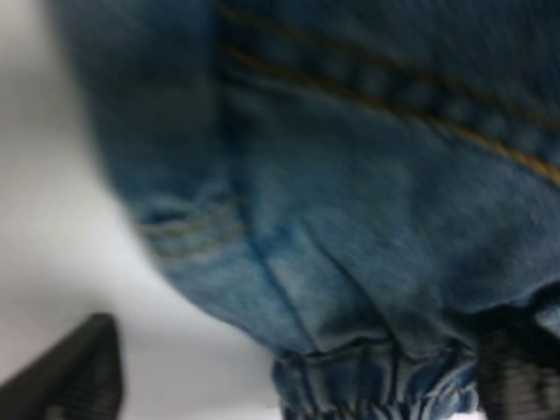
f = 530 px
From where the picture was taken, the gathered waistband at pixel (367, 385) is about thirteen centimetres away.
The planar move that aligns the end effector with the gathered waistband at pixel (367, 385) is two centimetres right and two centimetres down.
